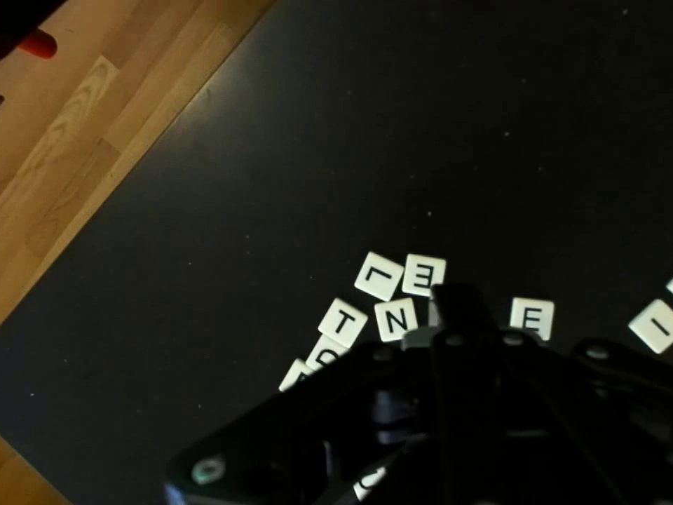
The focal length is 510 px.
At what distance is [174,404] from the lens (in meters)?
0.273

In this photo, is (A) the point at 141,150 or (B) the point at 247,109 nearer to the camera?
(B) the point at 247,109

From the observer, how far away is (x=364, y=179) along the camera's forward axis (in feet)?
0.797

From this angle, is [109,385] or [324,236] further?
[109,385]

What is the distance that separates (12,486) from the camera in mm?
1375

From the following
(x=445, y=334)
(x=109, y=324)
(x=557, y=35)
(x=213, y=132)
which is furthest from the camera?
(x=109, y=324)

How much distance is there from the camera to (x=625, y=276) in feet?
0.753

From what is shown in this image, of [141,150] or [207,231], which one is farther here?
[141,150]

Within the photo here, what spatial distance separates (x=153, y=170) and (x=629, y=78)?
22.4cm

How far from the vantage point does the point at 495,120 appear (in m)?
0.231

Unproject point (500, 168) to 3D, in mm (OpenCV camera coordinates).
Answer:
(76, -38, 233)

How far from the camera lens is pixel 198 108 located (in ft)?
0.825

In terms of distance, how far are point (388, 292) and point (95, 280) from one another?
0.493ft

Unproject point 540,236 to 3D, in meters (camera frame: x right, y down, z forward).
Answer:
(0.095, -0.008, 0.233)

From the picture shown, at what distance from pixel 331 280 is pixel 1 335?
18.1cm

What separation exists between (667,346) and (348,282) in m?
0.151

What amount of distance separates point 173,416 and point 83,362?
2.18 inches

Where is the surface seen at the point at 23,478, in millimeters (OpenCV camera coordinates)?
(-802, 582, 1365)

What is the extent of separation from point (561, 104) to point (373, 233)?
4.04 inches

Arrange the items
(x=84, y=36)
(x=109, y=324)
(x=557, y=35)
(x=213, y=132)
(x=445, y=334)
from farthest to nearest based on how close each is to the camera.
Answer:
(x=84, y=36) > (x=109, y=324) > (x=213, y=132) > (x=557, y=35) > (x=445, y=334)

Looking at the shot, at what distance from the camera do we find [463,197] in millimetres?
237

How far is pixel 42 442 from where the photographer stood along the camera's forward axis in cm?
28.9

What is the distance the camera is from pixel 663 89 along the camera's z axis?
8.59 inches
